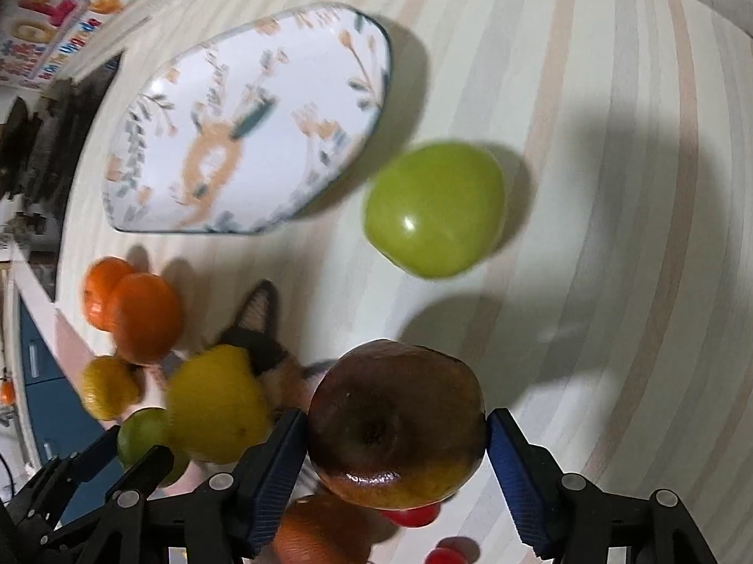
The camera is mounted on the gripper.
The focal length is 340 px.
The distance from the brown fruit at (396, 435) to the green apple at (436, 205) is 7.1 centimeters.
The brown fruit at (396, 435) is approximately 5.6 centimeters in width.
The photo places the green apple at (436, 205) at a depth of 10.4 centimeters.
